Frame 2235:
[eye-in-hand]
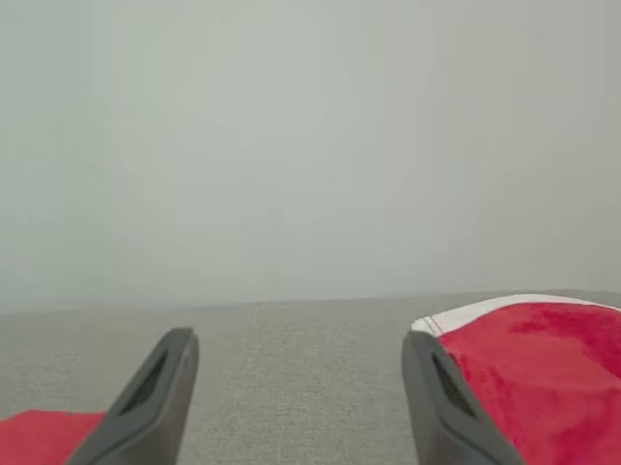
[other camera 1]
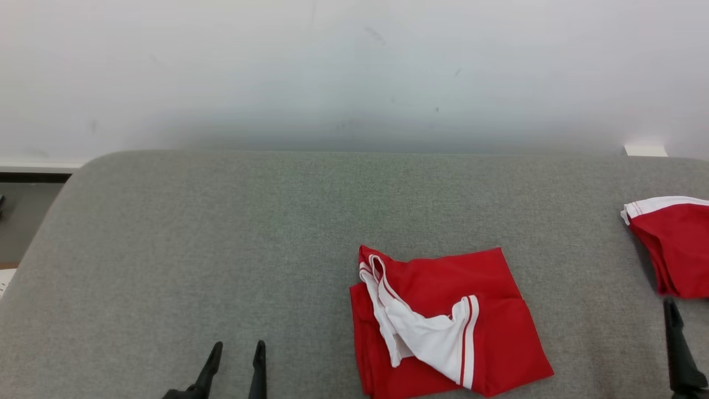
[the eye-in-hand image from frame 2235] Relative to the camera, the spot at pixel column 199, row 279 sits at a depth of 72 cm.
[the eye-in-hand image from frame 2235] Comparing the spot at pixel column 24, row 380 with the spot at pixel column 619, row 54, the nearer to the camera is the spot at pixel column 24, row 380.
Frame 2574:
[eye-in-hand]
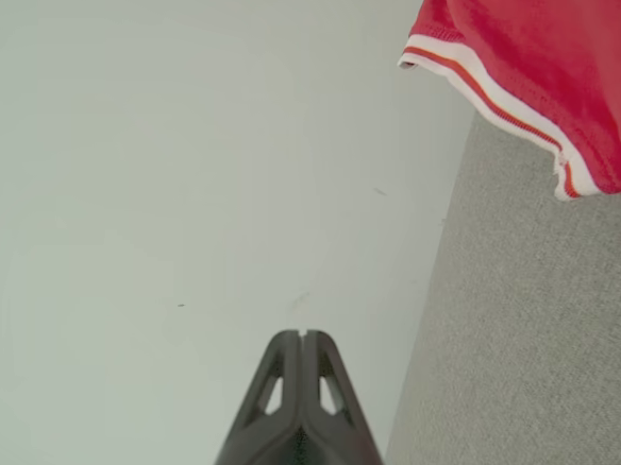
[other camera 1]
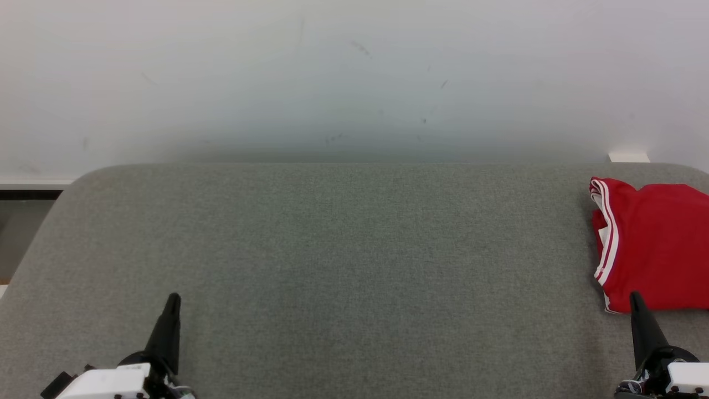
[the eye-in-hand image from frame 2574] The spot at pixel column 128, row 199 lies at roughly 50 cm from the camera.
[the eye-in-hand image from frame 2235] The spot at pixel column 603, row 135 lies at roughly 65 cm from the camera.
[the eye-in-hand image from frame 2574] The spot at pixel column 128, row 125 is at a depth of 48 cm.
